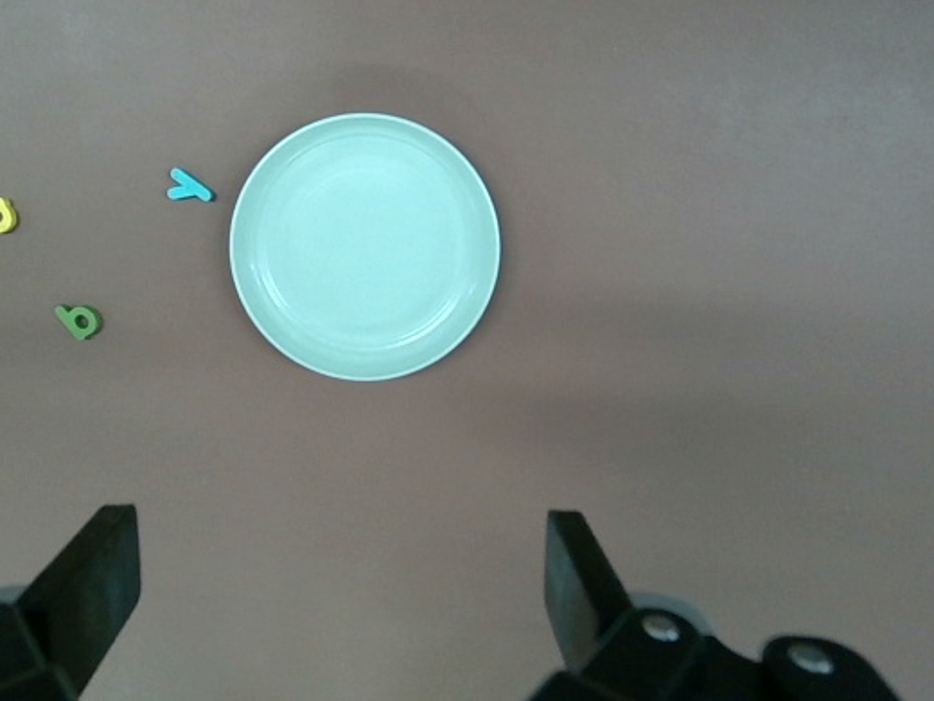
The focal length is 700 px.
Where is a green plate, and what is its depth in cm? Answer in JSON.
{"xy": [367, 245], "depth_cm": 53.0}
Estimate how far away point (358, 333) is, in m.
0.542
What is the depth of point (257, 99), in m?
0.518
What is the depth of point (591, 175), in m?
0.523
